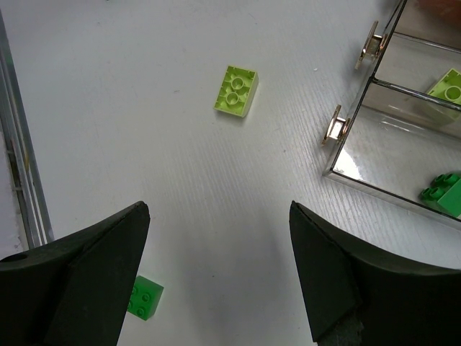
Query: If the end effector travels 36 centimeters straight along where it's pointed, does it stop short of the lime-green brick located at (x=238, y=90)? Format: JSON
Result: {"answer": false}
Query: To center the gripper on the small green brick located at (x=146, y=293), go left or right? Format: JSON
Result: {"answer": "left"}
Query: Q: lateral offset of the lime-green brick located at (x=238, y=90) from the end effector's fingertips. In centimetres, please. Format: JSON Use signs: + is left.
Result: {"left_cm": -1.2}
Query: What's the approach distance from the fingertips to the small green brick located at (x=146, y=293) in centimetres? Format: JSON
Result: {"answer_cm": 0.9}
